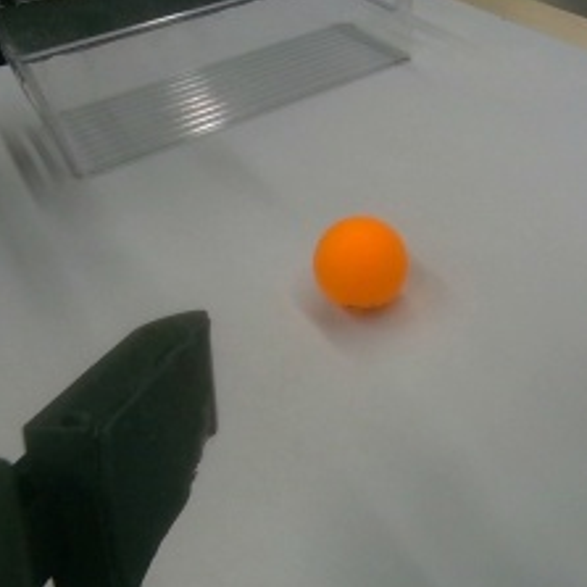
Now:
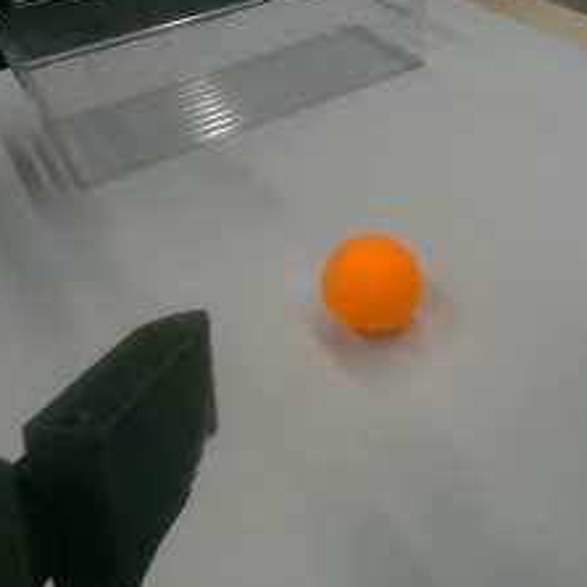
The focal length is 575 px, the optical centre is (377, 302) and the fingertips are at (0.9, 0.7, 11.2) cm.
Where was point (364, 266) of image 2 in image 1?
[353, 246]
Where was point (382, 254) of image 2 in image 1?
[371, 234]
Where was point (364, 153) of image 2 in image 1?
[353, 144]
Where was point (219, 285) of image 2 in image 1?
[214, 269]
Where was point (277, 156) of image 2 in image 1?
[268, 146]
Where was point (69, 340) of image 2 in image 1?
[70, 327]
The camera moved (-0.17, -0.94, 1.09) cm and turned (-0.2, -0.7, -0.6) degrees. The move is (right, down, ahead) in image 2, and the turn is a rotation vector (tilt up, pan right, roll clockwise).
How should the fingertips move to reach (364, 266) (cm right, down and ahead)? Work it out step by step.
In image 1: (353, 246)
Lens distortion: small
Corrected for the turn = (353, 246) rotated by (0.2, 0.7, 0.6) degrees = (361, 244)
Parallax in y = 244 - 266 = -22 px
Pixels from centre = 244 - 302 = -58 px
Depth = (focal length · move down - pixels from centre · move ahead) / parallax = (575 · (-0.94) - (-58) · 1.09) / (-22) = (-540.5 - (-63.22)) / (-22) = -477.28 / (-22) = 21.7 cm
Right of the camera = (x - centre x) · depth / focal length = (364 - 377) · 21.7 / 575 = -0.5 cm
Down from the camera = (y - centre y) · depth / focal length = (266 - 302) · 21.7 / 575 = -1.4 cm
Offset = (right, down, depth) - fingertips = (-0.5, -1.4, 21.7) - (0.9, 0.7, 11.2) = (-1.4, -2.1, 10.5) cm
Would closing now pinch that exact spot? no
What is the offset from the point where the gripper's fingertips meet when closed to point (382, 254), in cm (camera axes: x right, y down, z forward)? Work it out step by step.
In image 1: (371, 234)
Lens distortion: small
Corrected for the turn = (371, 234) rotated by (0.2, 0.7, 0.6) degrees = (379, 232)
Parallax in y = 232 - 254 = -22 px
Pixels from centre = 232 - 302 = -70 px
Depth = (focal length · move down - pixels from centre · move ahead) / parallax = (575 · (-0.94) - (-70) · 1.09) / (-22) = (-540.5 - (-76.3)) / (-22) = -464.2 / (-22) = 21.1 cm
Right of the camera = (x - centre x) · depth / focal length = (382 - 377) · 21.1 / 575 = 0.2 cm
Down from the camera = (y - centre y) · depth / focal length = (254 - 302) · 21.1 / 575 = -1.8 cm
Offset = (right, down, depth) - fingertips = (0.2, -1.8, 21.1) - (0.9, 0.7, 11.2) = (-0.7, -2.5, 9.9) cm
Would closing now pinch that exact spot? no
